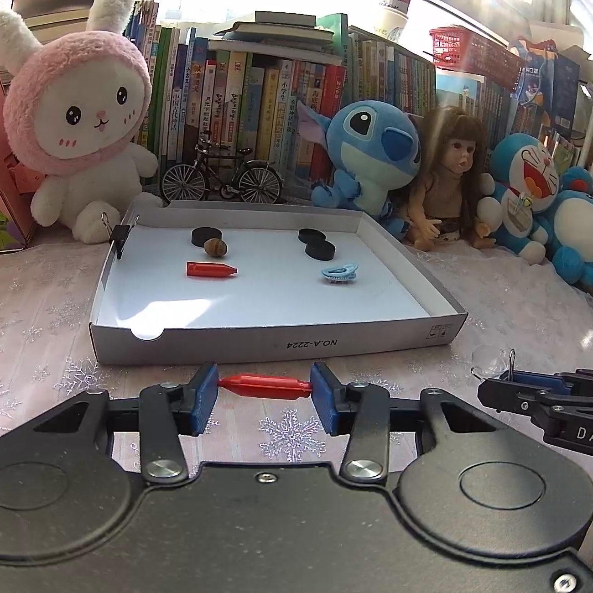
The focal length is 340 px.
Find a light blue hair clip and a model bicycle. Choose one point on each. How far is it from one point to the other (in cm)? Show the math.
Light blue hair clip: pixel (338, 273), depth ≈ 33.2 cm
Model bicycle: pixel (222, 175), depth ≈ 48.7 cm
Gap in the image plane ≈ 20.5 cm
Depth gap = 48.7 − 33.2 = 15.5 cm
Distance = √(gap in the image plane² + depth gap²) = √(20.5² + 15.5²) = 25.7 cm
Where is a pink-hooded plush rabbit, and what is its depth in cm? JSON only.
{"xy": [79, 122], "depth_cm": 25.6}
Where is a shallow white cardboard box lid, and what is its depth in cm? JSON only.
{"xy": [278, 351], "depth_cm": 23.0}
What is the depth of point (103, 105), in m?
0.264
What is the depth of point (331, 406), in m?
0.102
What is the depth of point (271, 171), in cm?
49.1
